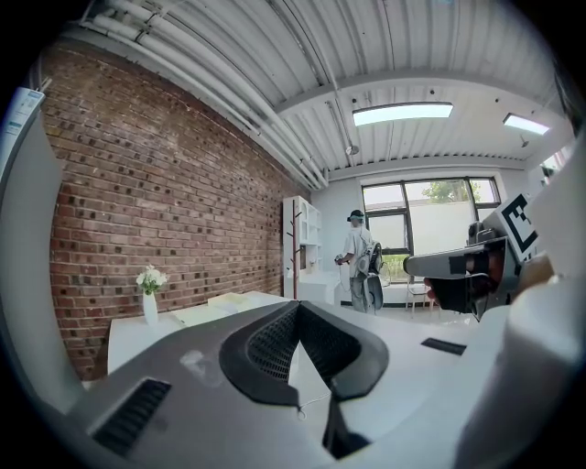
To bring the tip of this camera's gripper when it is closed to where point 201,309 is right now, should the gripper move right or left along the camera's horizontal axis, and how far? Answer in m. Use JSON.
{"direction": "left", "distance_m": 0.668}

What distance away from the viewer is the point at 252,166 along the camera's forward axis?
1499 millimetres

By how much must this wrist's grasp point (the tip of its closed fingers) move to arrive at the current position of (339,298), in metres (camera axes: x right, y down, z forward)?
(0.716, 1.020, 1.997)

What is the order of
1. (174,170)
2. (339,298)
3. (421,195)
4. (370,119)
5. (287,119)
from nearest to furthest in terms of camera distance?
(174,170) < (370,119) < (287,119) < (339,298) < (421,195)

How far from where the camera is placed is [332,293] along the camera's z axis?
67.48 inches

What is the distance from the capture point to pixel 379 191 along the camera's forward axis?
2.706 meters

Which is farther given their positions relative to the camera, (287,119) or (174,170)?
(287,119)

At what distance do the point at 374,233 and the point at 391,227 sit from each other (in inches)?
15.35

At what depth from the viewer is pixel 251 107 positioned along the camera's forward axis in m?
1.112

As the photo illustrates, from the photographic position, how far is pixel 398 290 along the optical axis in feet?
6.728

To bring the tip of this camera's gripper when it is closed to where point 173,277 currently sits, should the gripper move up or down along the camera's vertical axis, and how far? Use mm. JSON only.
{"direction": "down", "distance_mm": 242}

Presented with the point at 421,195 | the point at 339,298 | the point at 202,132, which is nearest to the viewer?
the point at 202,132

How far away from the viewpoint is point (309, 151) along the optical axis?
86.96 inches

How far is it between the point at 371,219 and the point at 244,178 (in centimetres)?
259.2

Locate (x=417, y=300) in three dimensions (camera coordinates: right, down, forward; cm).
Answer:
(204.7, 114.1, 174.1)

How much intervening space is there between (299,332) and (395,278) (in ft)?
10.406

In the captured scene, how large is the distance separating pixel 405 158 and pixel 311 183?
6.644ft

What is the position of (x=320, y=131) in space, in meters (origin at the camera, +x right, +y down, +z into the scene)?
(0.370, -1.539, 1.793)

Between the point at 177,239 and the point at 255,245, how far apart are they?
0.794 metres

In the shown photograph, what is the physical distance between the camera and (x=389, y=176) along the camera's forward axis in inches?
93.76

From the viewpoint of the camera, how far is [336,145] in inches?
81.86

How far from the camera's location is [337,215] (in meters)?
2.780

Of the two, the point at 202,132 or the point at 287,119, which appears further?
the point at 287,119

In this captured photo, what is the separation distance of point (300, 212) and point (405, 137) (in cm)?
222.0

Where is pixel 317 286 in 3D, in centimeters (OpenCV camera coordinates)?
(25.4, 61.6, 153.7)

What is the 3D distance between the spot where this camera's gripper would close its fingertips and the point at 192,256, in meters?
1.091
